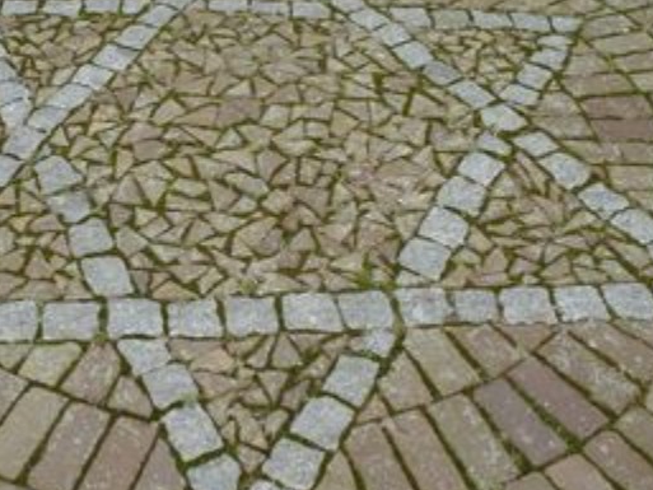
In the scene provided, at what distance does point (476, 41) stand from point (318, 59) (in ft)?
2.23

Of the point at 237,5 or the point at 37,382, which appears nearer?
the point at 37,382

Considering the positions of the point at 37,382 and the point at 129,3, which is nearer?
the point at 37,382

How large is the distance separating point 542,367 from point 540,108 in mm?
1285

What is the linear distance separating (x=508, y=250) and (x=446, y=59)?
1130 mm

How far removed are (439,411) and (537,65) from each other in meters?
1.83

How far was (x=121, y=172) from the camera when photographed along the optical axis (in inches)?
140

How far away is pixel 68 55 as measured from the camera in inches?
161

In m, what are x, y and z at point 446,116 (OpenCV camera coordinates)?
(0.44, -0.48, 3.92)

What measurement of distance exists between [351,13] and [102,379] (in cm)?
219

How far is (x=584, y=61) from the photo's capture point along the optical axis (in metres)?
4.26

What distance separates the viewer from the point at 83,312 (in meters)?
3.05

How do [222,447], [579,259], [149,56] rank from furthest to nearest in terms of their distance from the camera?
[149,56]
[579,259]
[222,447]

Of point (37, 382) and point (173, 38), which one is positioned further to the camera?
point (173, 38)

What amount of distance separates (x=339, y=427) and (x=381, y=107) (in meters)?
1.50

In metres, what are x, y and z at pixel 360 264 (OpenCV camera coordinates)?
(0.11, 0.06, 3.29)

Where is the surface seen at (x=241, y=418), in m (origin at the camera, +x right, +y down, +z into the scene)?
(-0.23, 0.47, 2.83)

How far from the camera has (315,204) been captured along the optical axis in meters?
3.50

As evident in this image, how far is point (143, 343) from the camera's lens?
117 inches

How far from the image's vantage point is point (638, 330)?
319cm

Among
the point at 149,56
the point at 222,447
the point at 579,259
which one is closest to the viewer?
the point at 222,447

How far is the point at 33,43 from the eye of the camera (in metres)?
4.13

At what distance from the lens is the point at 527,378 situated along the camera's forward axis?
3.01 metres
